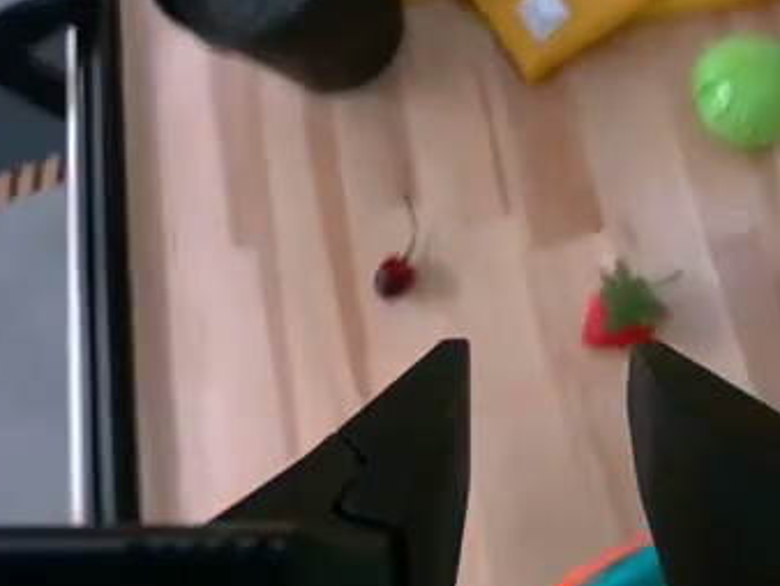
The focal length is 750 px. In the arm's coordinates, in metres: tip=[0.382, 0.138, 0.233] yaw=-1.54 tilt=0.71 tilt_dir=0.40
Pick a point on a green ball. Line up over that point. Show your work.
Green ball: at (748, 86)
Spot straight below the gripper: (683, 451)
Gap right in the image ≈ 0.043 m
Gap up in the image ≈ 0.155 m
Image right, in the arm's axes = (cos(yaw), sin(yaw)) = (cos(-1.54), sin(-1.54)) = (0.031, -1.000)
Image up, in the arm's axes = (-sin(yaw), cos(yaw)) = (1.000, 0.031)
Move = gap right × image right + gap up × image up = 0.043 × (0.031, -1.000) + 0.155 × (1.000, 0.031) = (0.156, -0.038) m
Goal = tip + move = (0.382, 0.138) + (0.156, -0.038) = (0.538, 0.100) m
Length of the move = √(0.156² + (-0.038)²) = 0.161 m
Lined up already (within 0.02 m)? 0.161 ≥ 0.02, so no
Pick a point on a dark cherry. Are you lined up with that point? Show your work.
Dark cherry: at (393, 278)
Spot straight below the gripper: (683, 451)
Gap right in the image ≈ -0.134 m
Gap up in the image ≈ 0.085 m
Image right, in the arm's axes = (cos(yaw), sin(yaw)) = (cos(-1.54), sin(-1.54)) = (0.031, -1.000)
Image up, in the arm's axes = (-sin(yaw), cos(yaw)) = (1.000, 0.031)
Move = gap right × image right + gap up × image up = -0.134 × (0.031, -1.000) + 0.085 × (1.000, 0.031) = (0.081, 0.137) m
Goal = tip + move = (0.382, 0.138) + (0.081, 0.137) = (0.463, 0.275) m
Length of the move = √(0.081² + 0.137²) = 0.159 m
Lined up (within 0.02 m)? 0.159 ≥ 0.02, so no
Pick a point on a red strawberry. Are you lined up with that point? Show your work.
Red strawberry: at (621, 310)
Spot straight below the gripper: (683, 451)
Gap right in the image ≈ -0.020 m
Gap up in the image ≈ 0.059 m
Image right, in the arm's axes = (cos(yaw), sin(yaw)) = (cos(-1.54), sin(-1.54)) = (0.031, -1.000)
Image up, in the arm's axes = (-sin(yaw), cos(yaw)) = (1.000, 0.031)
Move = gap right × image right + gap up × image up = -0.020 × (0.031, -1.000) + 0.059 × (1.000, 0.031) = (0.058, 0.022) m
Goal = tip + move = (0.382, 0.138) + (0.058, 0.022) = (0.440, 0.160) m
Length of the move = √(0.058² + 0.022²) = 0.062 m
Lined up (within 0.02 m)? 0.062 ≥ 0.02, so no
